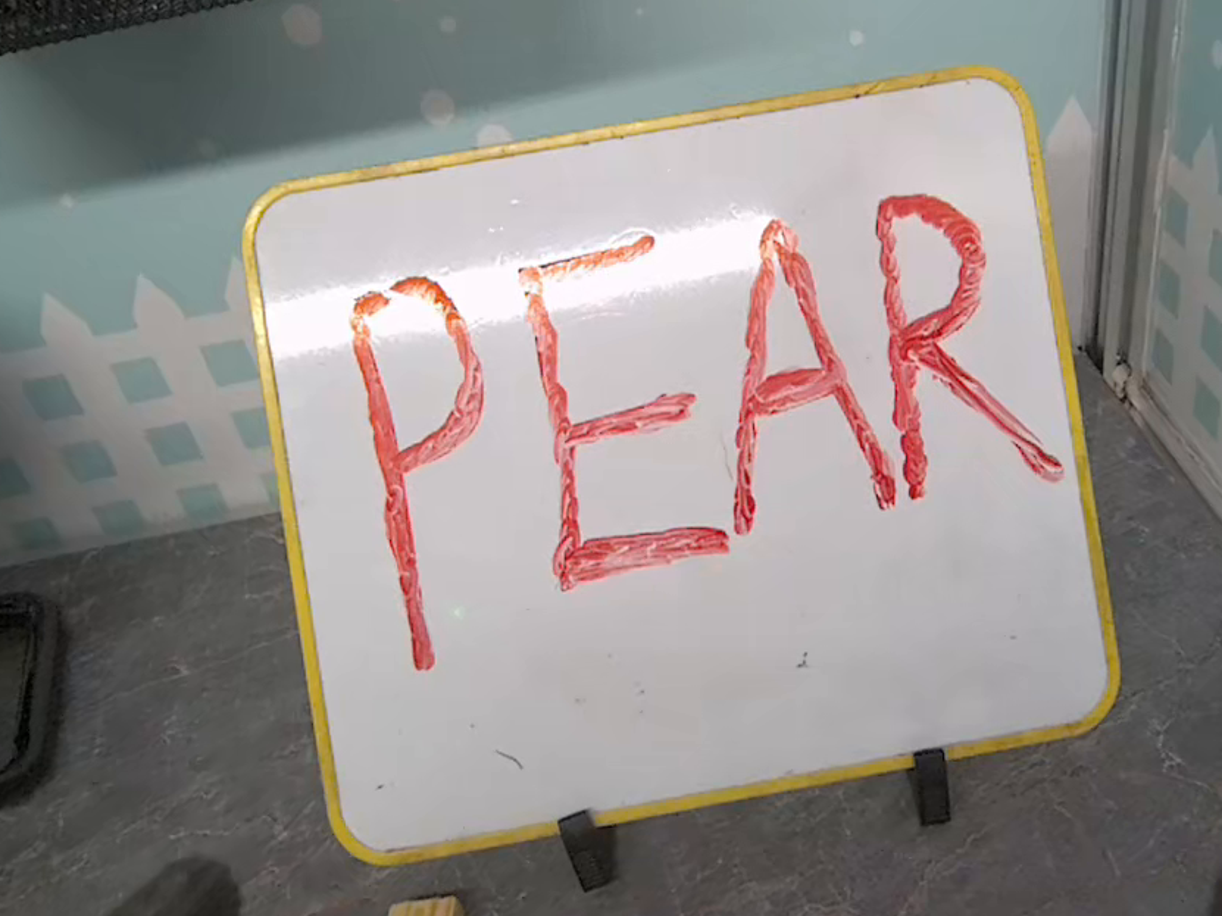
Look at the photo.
Need depth of the whiteboard from the camera. Reply in plain English.
=> The depth is 43.7 centimetres.
Before I do anything, I need to know how wide the whiteboard is. Reply in plain English.
=> About 35.2 centimetres.
